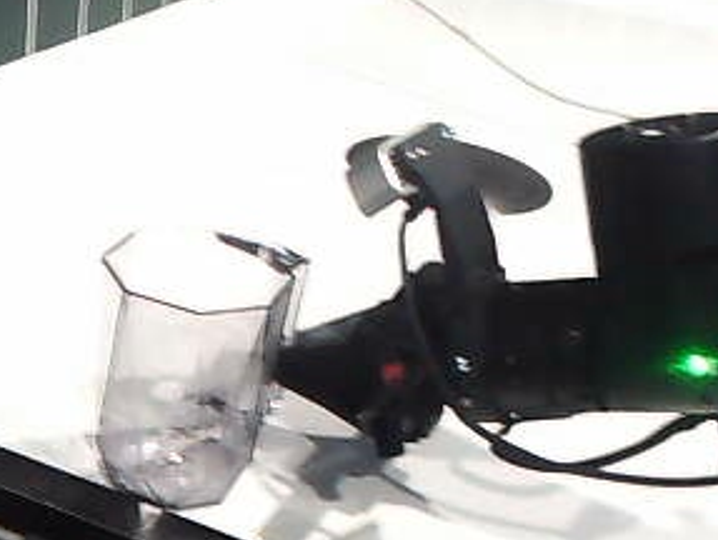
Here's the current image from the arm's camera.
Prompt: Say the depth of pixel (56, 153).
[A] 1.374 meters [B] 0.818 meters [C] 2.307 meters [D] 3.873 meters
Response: B

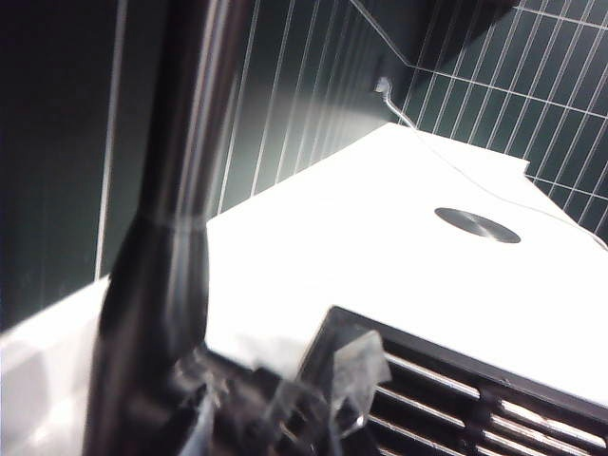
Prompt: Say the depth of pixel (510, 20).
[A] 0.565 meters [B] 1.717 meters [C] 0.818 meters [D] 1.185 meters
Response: B

